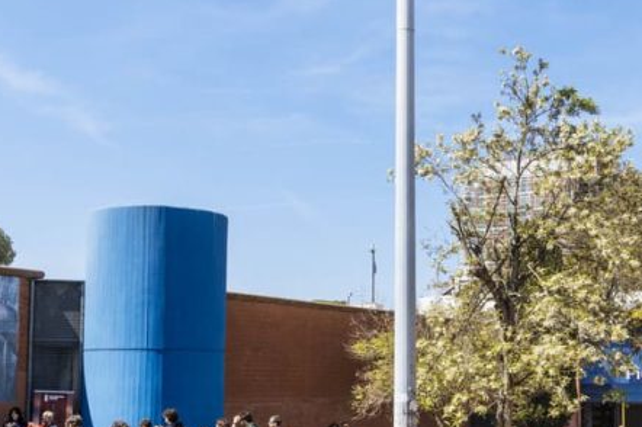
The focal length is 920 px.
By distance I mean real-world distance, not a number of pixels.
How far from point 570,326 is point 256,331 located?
890 centimetres

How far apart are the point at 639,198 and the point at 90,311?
29.0 m

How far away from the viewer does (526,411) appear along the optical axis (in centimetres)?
2791

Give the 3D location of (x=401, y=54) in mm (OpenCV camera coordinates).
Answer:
(1904, -3637, 21693)

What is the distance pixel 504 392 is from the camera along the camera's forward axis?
22.2 meters

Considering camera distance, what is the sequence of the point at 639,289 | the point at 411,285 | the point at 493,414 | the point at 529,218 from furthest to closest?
the point at 639,289
the point at 493,414
the point at 529,218
the point at 411,285

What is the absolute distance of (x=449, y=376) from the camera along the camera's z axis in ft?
72.4

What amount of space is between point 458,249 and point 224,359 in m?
6.84

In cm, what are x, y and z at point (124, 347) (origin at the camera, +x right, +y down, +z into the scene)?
(-450, 313, 2149)

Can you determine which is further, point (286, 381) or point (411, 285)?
point (286, 381)

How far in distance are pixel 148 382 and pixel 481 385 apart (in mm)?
7935

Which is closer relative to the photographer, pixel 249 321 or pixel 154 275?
pixel 154 275

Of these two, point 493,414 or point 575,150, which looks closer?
point 575,150

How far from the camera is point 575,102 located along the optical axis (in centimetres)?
2392

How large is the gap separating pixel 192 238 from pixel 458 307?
7.30m

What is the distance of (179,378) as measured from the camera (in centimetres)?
2123

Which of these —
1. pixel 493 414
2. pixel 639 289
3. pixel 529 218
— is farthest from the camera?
pixel 639 289

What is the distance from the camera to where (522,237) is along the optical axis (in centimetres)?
2408

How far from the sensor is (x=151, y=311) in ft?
70.2

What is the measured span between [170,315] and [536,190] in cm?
1015

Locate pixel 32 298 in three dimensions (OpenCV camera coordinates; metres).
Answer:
(-7.10, 2.16, 23.48)

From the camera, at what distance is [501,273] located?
24288 mm

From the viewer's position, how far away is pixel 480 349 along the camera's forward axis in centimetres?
2300
